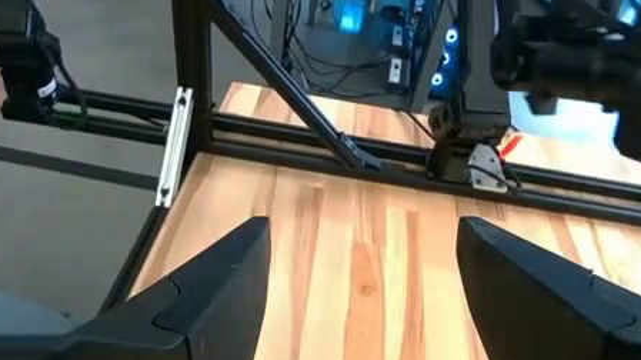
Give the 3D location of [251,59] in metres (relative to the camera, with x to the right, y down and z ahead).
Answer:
(-0.083, -0.147, 0.560)

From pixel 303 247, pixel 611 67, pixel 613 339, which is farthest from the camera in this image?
pixel 303 247

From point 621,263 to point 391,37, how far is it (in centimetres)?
197.3

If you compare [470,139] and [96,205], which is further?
[96,205]

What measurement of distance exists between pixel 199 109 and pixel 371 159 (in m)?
0.249

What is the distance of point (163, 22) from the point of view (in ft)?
8.682

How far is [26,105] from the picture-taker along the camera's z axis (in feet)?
2.145

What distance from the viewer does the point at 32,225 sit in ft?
5.154

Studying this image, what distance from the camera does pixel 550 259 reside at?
0.269 ft

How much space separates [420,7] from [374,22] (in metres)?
0.316

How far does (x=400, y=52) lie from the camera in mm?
2281

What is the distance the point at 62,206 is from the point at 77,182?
0.406 feet

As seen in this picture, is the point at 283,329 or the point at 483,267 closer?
the point at 483,267

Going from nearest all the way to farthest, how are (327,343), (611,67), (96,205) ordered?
(611,67)
(327,343)
(96,205)

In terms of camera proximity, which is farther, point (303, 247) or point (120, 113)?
point (120, 113)

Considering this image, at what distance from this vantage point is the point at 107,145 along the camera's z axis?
6.227ft

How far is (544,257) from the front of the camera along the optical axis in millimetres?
83

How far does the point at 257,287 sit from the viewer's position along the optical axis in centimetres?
9.0

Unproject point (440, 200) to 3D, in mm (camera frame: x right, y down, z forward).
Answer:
(172, 29, 662)

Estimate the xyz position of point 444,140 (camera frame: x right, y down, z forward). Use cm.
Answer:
(17.0, -5.4, 62.9)

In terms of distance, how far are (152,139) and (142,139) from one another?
16 millimetres

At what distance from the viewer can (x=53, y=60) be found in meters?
0.647

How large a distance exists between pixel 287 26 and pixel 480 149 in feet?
3.919
